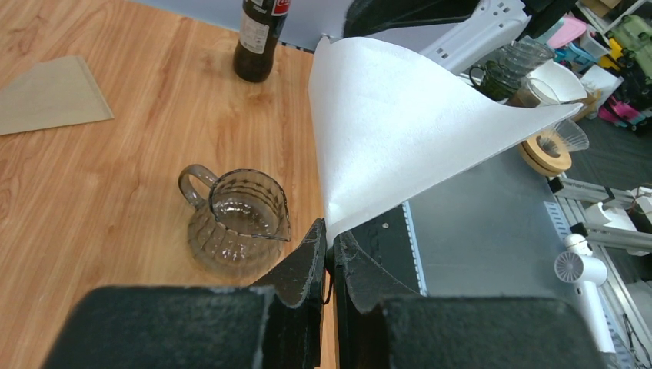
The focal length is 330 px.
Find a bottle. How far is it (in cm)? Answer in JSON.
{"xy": [250, 57], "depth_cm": 51.1}
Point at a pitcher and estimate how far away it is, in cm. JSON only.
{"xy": [236, 238], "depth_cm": 31.1}
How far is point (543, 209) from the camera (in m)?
0.661
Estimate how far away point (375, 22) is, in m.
0.151
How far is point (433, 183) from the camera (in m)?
0.119
